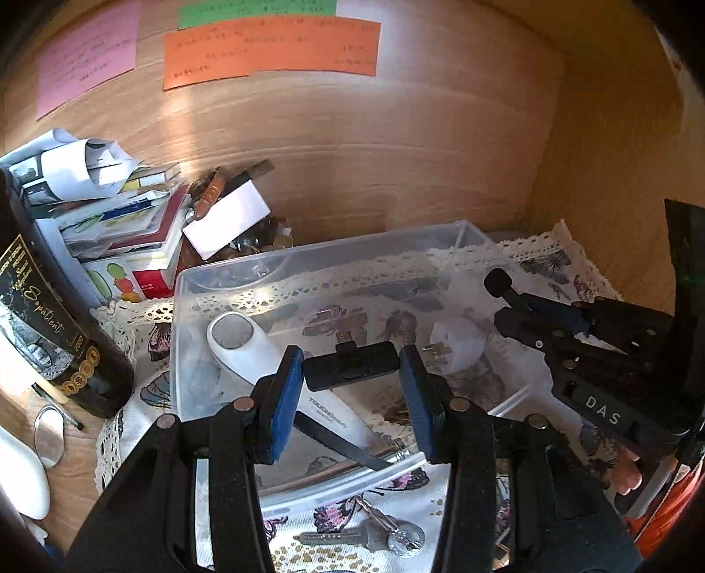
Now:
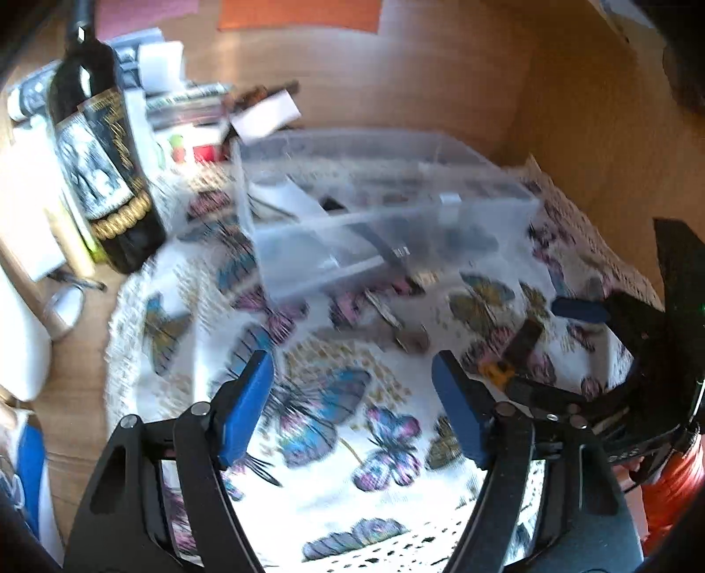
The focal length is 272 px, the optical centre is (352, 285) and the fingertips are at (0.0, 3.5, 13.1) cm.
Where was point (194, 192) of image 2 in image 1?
[152, 323]
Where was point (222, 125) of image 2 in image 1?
[169, 240]
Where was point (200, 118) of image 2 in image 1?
[135, 242]
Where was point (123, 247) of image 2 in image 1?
[86, 398]
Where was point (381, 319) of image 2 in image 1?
[372, 522]
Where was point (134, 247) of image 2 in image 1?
[97, 396]
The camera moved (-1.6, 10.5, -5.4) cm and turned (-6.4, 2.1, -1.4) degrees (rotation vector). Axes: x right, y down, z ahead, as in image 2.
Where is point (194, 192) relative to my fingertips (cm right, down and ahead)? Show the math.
Match in image 1: (152, 323)
Lens distortion: too large to triangulate
Depth by eye ~ 23.2 cm
Right of the camera ~ -16.2 cm
Down from the camera ~ -9.5 cm
From the fingertips = (right, down, depth) - fingertips = (-16.2, -9.5, 23.2) - (0.0, 3.5, 13.1) = (-16.2, -13.0, 10.1) cm
Between the fingers? no
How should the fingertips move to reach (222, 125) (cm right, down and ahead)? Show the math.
Match in image 1: (169, 240)
Lens distortion: too large to triangulate
Depth by eye ~ 21.1 cm
Right of the camera ~ -12.8 cm
Down from the camera ~ -15.8 cm
From the fingertips = (right, down, depth) - fingertips = (-12.8, -15.8, 21.1) - (0.0, 3.5, 13.1) = (-12.8, -19.3, 8.0) cm
Between the fingers? no
